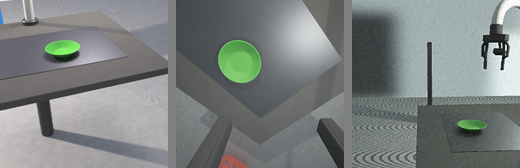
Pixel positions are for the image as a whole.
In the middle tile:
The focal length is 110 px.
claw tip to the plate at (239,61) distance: 31.6 cm
